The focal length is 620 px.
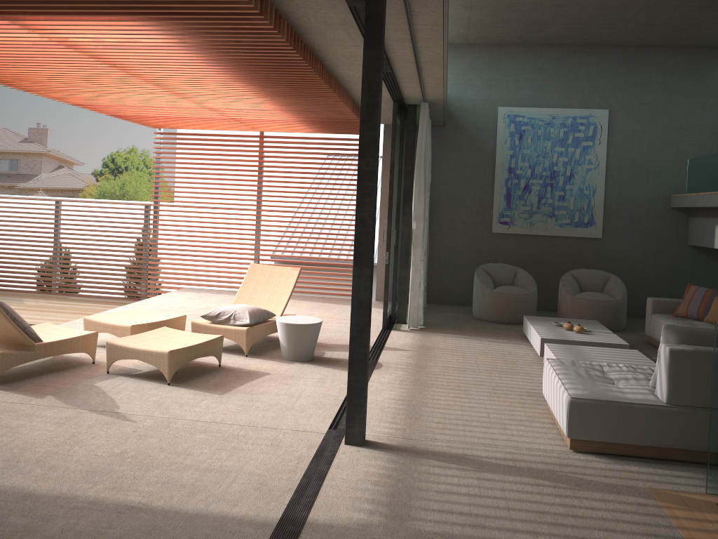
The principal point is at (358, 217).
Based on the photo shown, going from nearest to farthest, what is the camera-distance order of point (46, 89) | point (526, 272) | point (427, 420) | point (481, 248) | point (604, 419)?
point (604, 419) → point (427, 420) → point (46, 89) → point (526, 272) → point (481, 248)

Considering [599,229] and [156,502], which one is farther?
[599,229]

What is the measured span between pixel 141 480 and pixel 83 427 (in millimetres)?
976

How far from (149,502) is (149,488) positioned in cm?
16

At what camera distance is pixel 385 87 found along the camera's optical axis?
23.7ft

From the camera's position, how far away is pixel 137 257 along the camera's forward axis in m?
11.1

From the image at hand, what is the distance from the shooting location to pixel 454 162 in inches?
403

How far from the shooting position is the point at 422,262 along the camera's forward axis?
8.17 metres

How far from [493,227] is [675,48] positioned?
13.1 feet

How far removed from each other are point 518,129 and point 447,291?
2887 millimetres

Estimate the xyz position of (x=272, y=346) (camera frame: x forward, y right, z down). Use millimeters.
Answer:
(6764, -945, 1406)

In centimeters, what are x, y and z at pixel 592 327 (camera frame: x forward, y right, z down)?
(736, 277, 130)

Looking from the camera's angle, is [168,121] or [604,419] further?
[168,121]

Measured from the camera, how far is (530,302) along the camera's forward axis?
345 inches

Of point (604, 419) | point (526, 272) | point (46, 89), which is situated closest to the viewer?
point (604, 419)

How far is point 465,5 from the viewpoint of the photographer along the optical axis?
27.1 feet

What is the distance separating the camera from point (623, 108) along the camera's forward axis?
9.86m

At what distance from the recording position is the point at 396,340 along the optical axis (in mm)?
7303

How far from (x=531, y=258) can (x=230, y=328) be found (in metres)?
5.61

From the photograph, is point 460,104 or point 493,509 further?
point 460,104

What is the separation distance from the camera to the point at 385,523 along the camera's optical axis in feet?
9.97

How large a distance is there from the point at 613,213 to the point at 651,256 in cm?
90

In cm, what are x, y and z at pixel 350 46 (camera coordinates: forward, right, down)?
(547, -8, -151)
